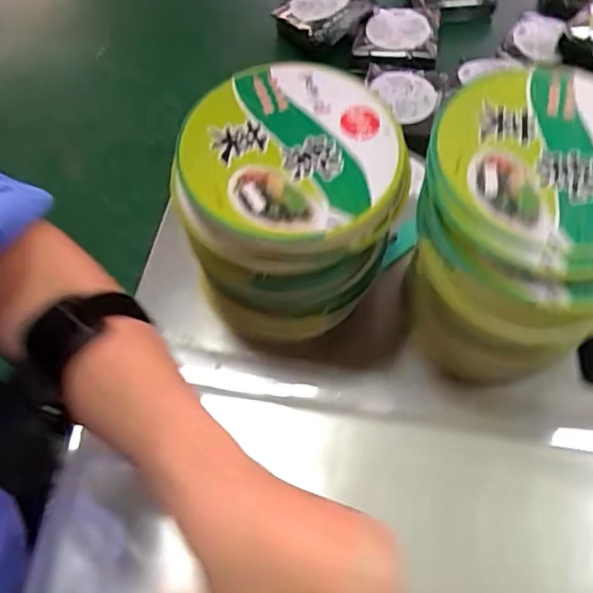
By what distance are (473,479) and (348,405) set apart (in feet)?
0.34

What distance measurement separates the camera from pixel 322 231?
1.153 feet

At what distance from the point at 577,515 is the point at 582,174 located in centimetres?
23.2

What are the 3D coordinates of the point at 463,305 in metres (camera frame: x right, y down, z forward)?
(0.100, 0.005, 0.374)

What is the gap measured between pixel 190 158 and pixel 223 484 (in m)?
0.20

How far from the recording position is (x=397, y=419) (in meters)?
0.46

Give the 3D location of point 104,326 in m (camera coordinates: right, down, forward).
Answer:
(-0.093, 0.014, 0.309)

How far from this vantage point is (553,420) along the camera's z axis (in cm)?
45.1

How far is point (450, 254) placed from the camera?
36.1 cm

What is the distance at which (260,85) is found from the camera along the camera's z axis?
397 mm

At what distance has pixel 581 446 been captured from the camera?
1.461 feet

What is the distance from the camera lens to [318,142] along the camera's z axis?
37.7 centimetres

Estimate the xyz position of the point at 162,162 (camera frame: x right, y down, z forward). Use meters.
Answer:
(-0.275, -0.276, 1.278)

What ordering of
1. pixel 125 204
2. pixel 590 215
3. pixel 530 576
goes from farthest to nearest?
pixel 125 204 > pixel 530 576 > pixel 590 215

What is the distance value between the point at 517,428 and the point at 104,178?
111.2 centimetres

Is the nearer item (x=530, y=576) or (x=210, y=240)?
(x=210, y=240)

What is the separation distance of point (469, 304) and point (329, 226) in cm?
9.6

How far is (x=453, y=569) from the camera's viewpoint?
0.45m

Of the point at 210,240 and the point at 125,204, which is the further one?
the point at 125,204

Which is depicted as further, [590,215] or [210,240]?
[210,240]

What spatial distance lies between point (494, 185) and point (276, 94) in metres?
0.15

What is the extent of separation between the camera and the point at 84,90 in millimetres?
1409

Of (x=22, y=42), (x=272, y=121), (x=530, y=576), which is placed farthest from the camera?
(x=22, y=42)
